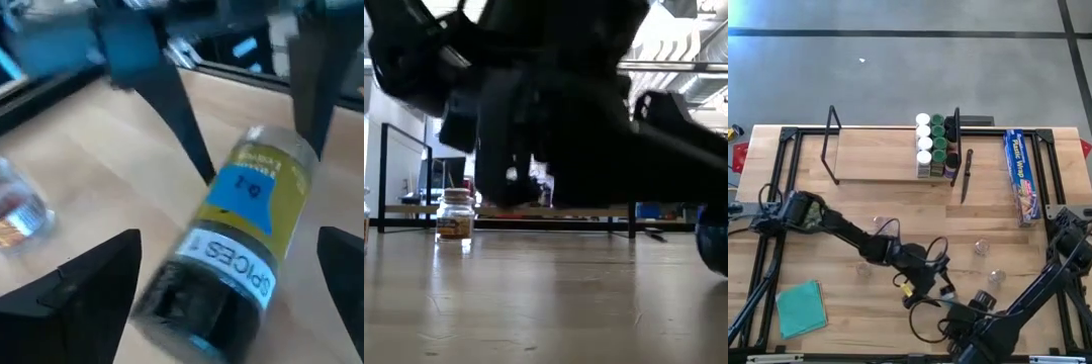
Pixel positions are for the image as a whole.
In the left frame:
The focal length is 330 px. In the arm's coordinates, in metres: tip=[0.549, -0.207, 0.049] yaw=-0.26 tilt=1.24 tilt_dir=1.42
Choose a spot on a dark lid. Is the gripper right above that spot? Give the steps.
Dark lid: pixel (194, 309)
Where the gripper would land: (236, 253)
Offset right in the picture ≈ -0.016 m
Offset up in the picture ≈ -0.018 m
Picture right, in the arm's axes = (cos(yaw), sin(yaw)) = (cos(-0.26), sin(-0.26)) = (0.966, -0.257)
Picture up, in the arm's axes = (-sin(yaw), cos(yaw)) = (0.257, 0.966)
Move = offset right · picture right + offset up · picture up = -0.016 · (0.966, -0.257) + (-0.018) · (0.257, 0.966) = (-0.020, -0.013) m
Goal = tip + move = (0.549, -0.207) + (-0.020, -0.013) = (0.529, -0.220) m
Length of the move = √((-0.020)² + (-0.013)²) = 0.024 m
Lined up (within 0.02 m)? 0.024 ≥ 0.02, so no
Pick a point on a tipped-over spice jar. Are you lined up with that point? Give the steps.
Tipped-over spice jar: pixel (232, 232)
Where the gripper would land: (236, 253)
Offset right in the picture ≈ -0.001 m
Offset up in the picture ≈ 0.009 m
Picture right, in the arm's axes = (cos(yaw), sin(yaw)) = (cos(-0.26), sin(-0.26)) = (0.966, -0.257)
Picture up, in the arm's axes = (-sin(yaw), cos(yaw)) = (0.257, 0.966)
Move = offset right · picture right + offset up · picture up = -0.001 · (0.966, -0.257) + 0.009 · (0.257, 0.966) = (0.001, 0.009) m
Goal = tip + move = (0.549, -0.207) + (0.001, 0.009) = (0.550, -0.198) m
Length of the move = √(0.001² + 0.009²) = 0.009 m
Lined up (within 0.02 m)? 0.009 < 0.02, so yes
